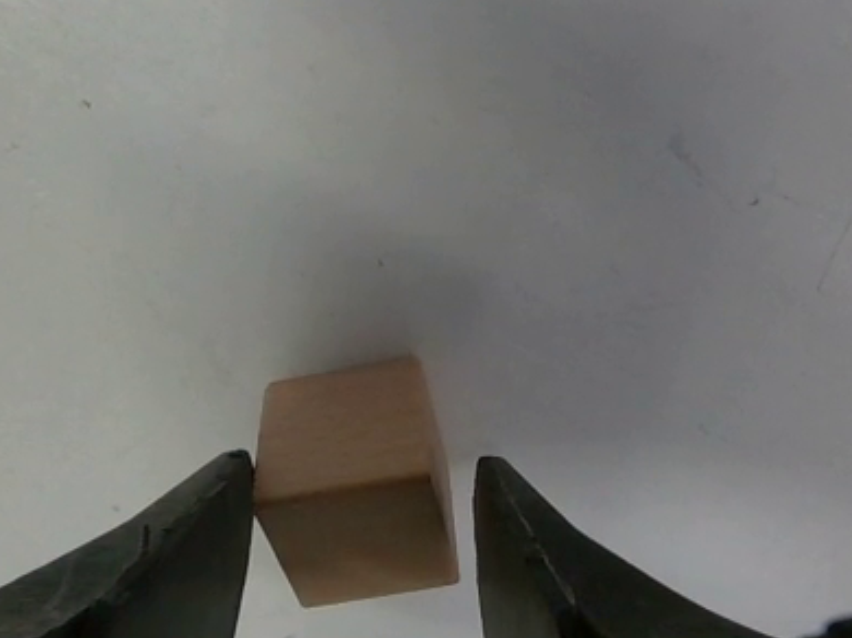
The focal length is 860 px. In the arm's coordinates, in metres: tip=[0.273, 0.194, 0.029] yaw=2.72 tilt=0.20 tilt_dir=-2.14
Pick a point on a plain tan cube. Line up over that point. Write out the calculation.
Plain tan cube: pixel (352, 462)
Spot straight below the gripper: (360, 475)
Error right in the image ≈ -0.001 m
Error up in the image ≈ 0.009 m
Image right, in the arm's axes = (cos(yaw), sin(yaw)) = (cos(2.72), sin(2.72)) = (-0.912, 0.409)
Image up, in the arm's axes = (-sin(yaw), cos(yaw)) = (-0.409, -0.912)
Move = error right × image right + error up × image up = -0.001 × (-0.912, 0.409) + 0.009 × (-0.409, -0.912) = (-0.003, -0.009) m
Goal = tip + move = (0.273, 0.194) + (-0.003, -0.009) = (0.270, 0.185) m
Distance to move = √((-0.003)² + (-0.009)²) = 0.009 m
Lined up before moving (within 0.02 m)? 0.009 < 0.02, so yes
